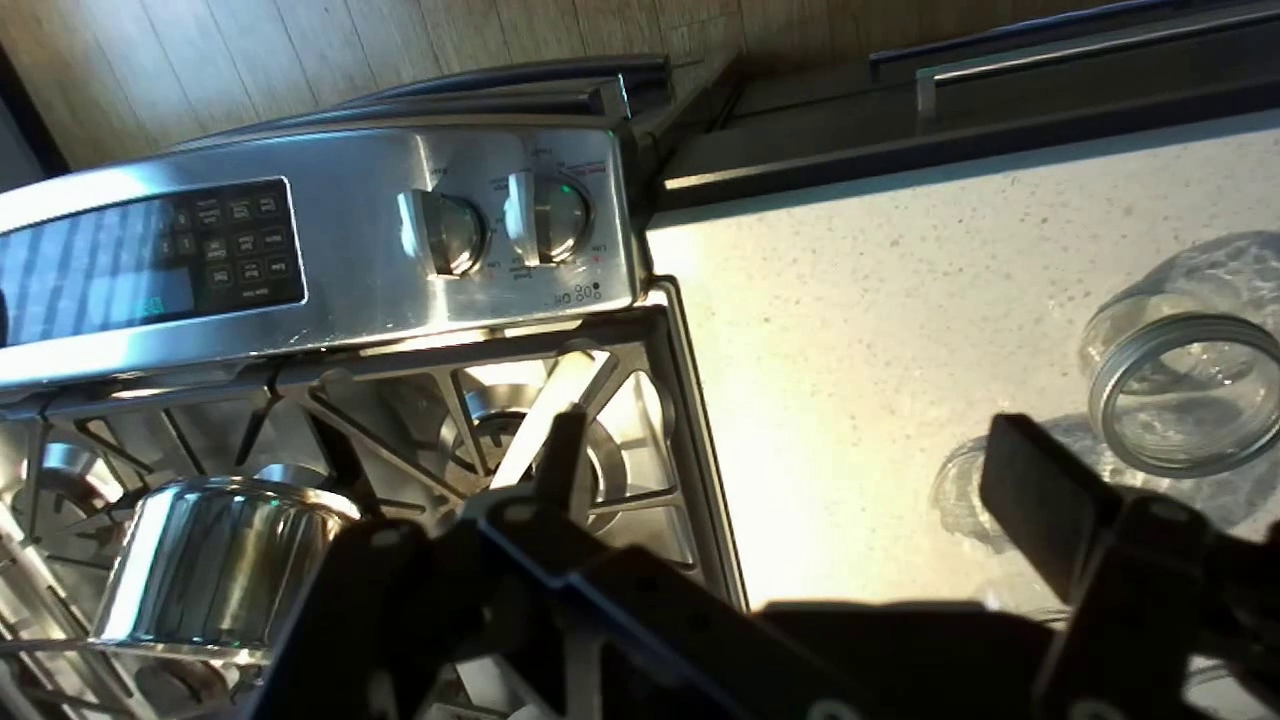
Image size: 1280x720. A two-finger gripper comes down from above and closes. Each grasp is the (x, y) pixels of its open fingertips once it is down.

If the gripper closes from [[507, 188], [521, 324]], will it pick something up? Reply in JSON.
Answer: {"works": false, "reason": "slips"}

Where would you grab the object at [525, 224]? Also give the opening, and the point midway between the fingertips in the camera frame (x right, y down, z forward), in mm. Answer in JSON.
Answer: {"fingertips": [[502, 217], [586, 218]], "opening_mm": 53, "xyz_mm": [-60, -86, 432]}

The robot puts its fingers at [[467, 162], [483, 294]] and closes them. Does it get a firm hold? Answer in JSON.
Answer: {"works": false, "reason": "misses"}

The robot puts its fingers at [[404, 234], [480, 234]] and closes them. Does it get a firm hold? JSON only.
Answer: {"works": true}

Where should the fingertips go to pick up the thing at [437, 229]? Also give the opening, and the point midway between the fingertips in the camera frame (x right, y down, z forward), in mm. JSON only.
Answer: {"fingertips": [[393, 251], [486, 214]], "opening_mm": 69, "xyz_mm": [-127, -80, 451]}

